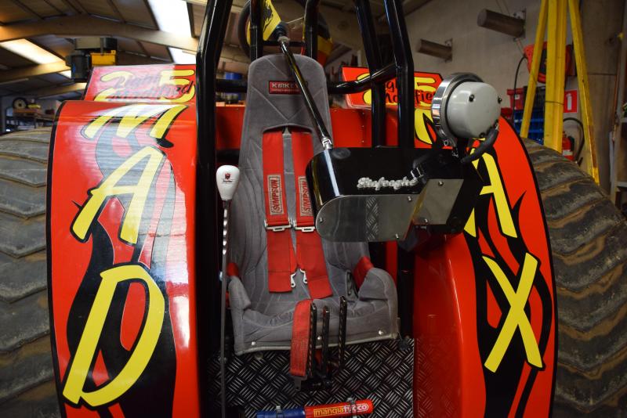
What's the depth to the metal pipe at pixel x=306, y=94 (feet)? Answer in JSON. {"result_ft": 6.6}
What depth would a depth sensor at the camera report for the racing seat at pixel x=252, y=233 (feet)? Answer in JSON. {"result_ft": 7.0}
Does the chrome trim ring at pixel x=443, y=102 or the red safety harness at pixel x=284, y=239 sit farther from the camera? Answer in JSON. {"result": "red safety harness"}
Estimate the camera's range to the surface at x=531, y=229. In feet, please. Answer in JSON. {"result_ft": 6.2}
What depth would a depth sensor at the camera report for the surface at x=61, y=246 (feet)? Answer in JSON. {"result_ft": 5.6}
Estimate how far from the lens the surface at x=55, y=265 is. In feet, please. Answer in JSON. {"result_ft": 5.6}
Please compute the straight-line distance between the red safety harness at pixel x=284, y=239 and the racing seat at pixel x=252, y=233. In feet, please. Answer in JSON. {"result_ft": 0.3}
